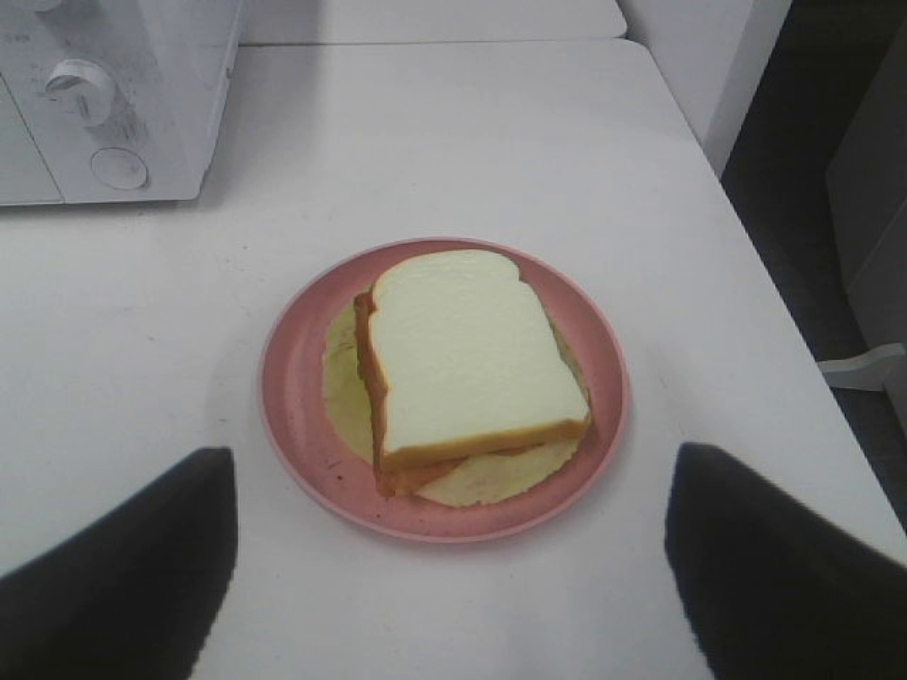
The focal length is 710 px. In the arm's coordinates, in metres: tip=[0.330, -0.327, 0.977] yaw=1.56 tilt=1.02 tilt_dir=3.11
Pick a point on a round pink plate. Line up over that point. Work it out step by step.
Round pink plate: pixel (296, 411)
Spot straight below the gripper: below the image
Error right in the image ~ -0.076 m
Error up in the image ~ 0.150 m
Image right, in the arm's axes = (cos(yaw), sin(yaw)) = (cos(1.56), sin(1.56)) = (0.011, 1.000)
Image up, in the arm's axes = (-sin(yaw), cos(yaw)) = (-1.000, 0.011)
Move = error right * image right + error up * image up = -0.076 * (0.011, 1.000) + 0.150 * (-1.000, 0.011) = (-0.151, -0.074) m
Target = tip + move = (0.330, -0.327) + (-0.151, -0.074) = (0.179, -0.401) m
Distance to move = sqrt((-0.151)**2 + (-0.074)**2) = 0.168 m
Lined up before moving (within 0.02 m)? 0.168 >= 0.02, so no
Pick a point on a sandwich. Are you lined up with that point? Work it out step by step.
Sandwich: pixel (462, 363)
Spot straight below the gripper: below the image
Error right in the image ~ 0.015 m
Error up in the image ~ 0.157 m
Image right, in the arm's axes = (cos(yaw), sin(yaw)) = (cos(1.56), sin(1.56)) = (0.011, 1.000)
Image up, in the arm's axes = (-sin(yaw), cos(yaw)) = (-1.000, 0.011)
Move = error right * image right + error up * image up = 0.015 * (0.011, 1.000) + 0.157 * (-1.000, 0.011) = (-0.157, 0.017) m
Target = tip + move = (0.330, -0.327) + (-0.157, 0.017) = (0.173, -0.310) m
Distance to move = sqrt((-0.157)**2 + 0.017**2) = 0.158 m
Lined up (within 0.02 m)? 0.158 >= 0.02, so no
